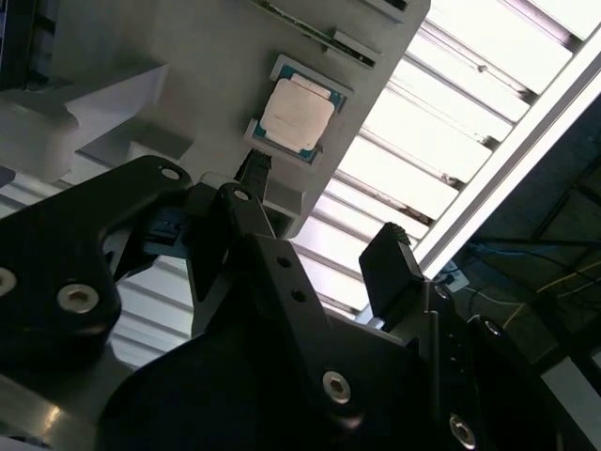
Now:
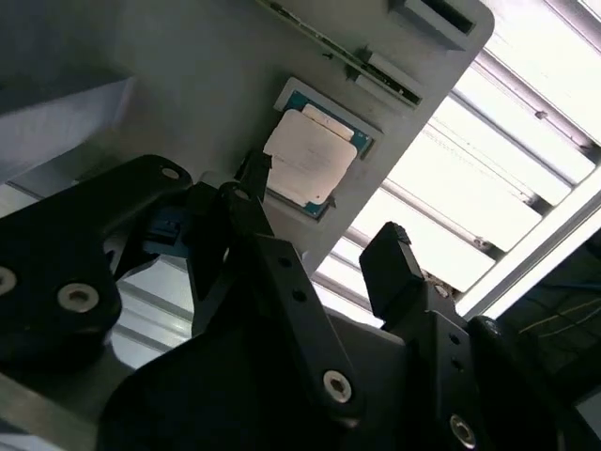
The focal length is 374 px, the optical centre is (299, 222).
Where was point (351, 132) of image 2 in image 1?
[329, 93]
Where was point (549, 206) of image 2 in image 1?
[497, 142]
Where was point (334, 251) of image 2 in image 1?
[327, 190]
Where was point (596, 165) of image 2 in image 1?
[530, 106]
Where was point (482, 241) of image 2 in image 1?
[448, 177]
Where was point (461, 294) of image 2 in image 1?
[433, 222]
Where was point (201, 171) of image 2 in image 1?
[220, 132]
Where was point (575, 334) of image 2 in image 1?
[595, 291]
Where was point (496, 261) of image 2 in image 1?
[459, 192]
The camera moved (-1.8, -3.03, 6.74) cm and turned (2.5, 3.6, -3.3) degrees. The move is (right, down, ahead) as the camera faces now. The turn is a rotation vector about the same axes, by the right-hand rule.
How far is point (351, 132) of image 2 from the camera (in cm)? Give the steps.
Match in image 1: (329, 93)
Lens distortion: small
With the camera's turn undone = (329, 93) rotated by (-2.5, -3.6, 3.3) degrees = (312, 113)
Parallax in x = 312 − 351 = -39 px
Pixels from centre = 312 − 299 = 13 px
Depth = (focal length × move right − pixels from centre × move ahead) / parallax = (374 × (-1.8) − 13 × 6.74) / (-39) = (-673.2 − 87.62) / (-39) = -760.82 / (-39) = 19.5 cm
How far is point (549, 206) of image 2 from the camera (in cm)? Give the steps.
Match in image 1: (497, 142)
Lens distortion: small
With the camera's turn undone = (497, 142) rotated by (-2.5, -3.6, 3.3) degrees = (470, 171)
Parallax in x = 470 − 549 = -79 px
Pixels from centre = 470 − 299 = 171 px
Depth = (focal length × move right − pixels from centre × move ahead) / parallax = (374 × (-1.8) − 171 × 6.74) / (-79) = (-673.2 − 1152.54) / (-79) = -1825.74 / (-79) = 23.1 cm
